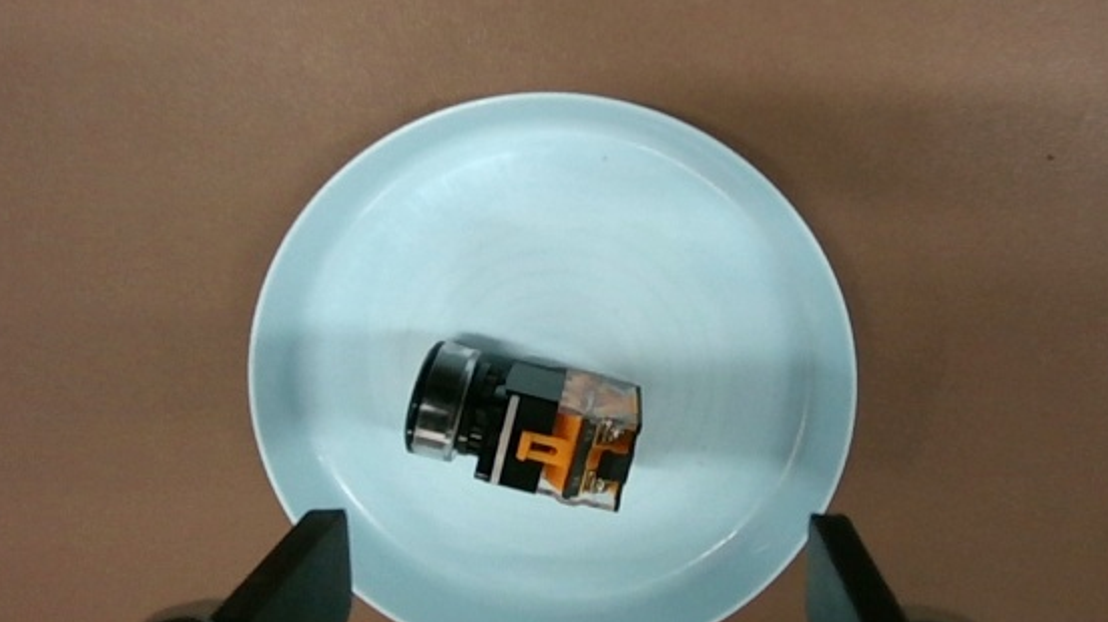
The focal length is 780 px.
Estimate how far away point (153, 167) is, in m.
0.240
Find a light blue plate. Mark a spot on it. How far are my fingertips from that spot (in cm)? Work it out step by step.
Where the fingertips would meet: at (577, 555), depth ≈ 16.4 cm
Light blue plate: at (583, 231), depth ≈ 24.2 cm
Ahead = object depth − fingertip depth = 24.2 − 16.4 = 7.8 cm
Right of the fingertips ≈ -0.3 cm
Down from the fingertips ≈ -7.1 cm
Total distance = √(ahead² + right² + down²) = √(7.8² + (-0.3)² + (-7.1)²) = 10.6 cm
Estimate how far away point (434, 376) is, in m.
0.226
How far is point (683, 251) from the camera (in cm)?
24.2
